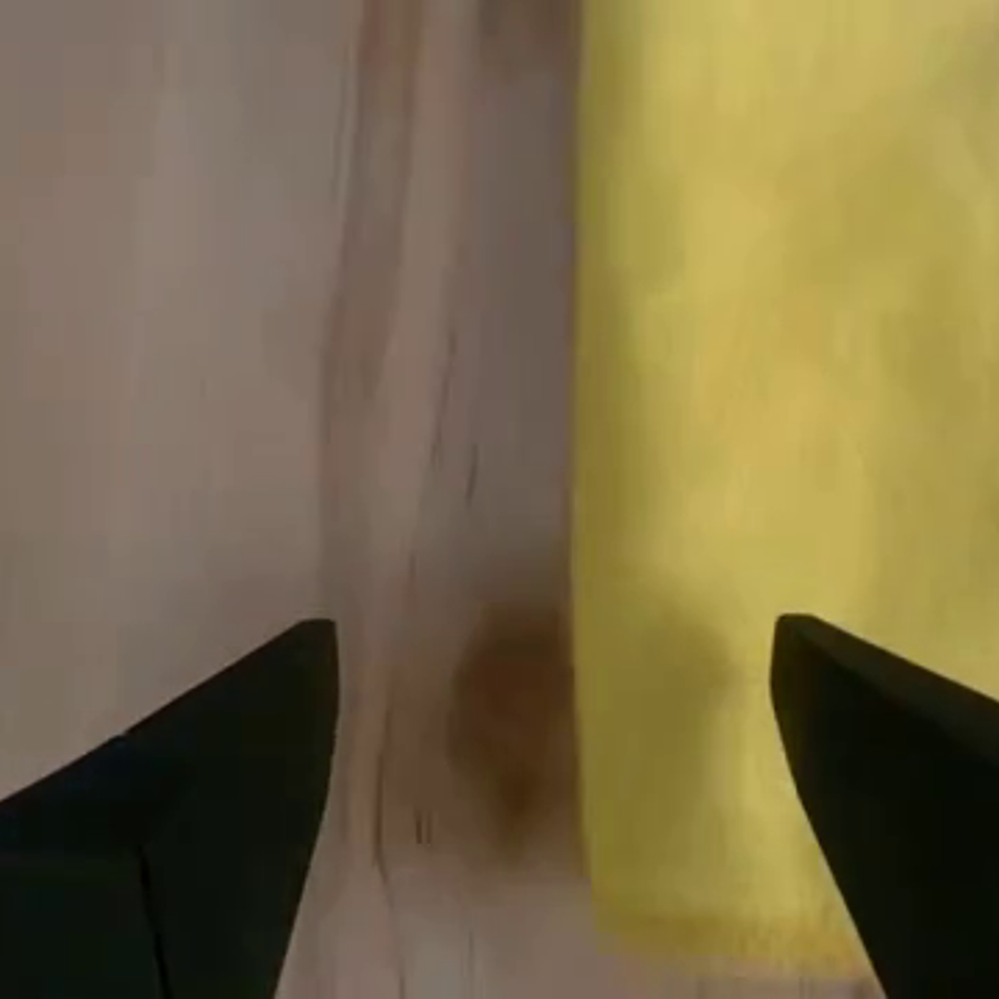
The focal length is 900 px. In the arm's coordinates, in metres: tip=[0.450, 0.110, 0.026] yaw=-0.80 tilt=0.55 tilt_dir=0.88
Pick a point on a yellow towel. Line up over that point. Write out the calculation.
Yellow towel: pixel (953, 431)
Where the gripper would land: (554, 659)
Gap right in the picture ≈ 0.060 m
Gap up in the picture ≈ 0.033 m
Picture right, in the arm's axes = (cos(yaw), sin(yaw)) = (cos(-0.80), sin(-0.80)) = (0.697, -0.717)
Picture up, in the arm's axes = (-sin(yaw), cos(yaw)) = (0.717, 0.697)
Move = gap right × picture right + gap up × picture up = 0.060 × (0.697, -0.717) + 0.033 × (0.717, 0.697) = (0.065, -0.020) m
Target = tip + move = (0.450, 0.110) + (0.065, -0.020) = (0.515, 0.090) m
Distance to move = √(0.065² + (-0.020)²) = 0.068 m
Lined up to begin with (within 0.02 m)? 0.068 ≥ 0.02, so no
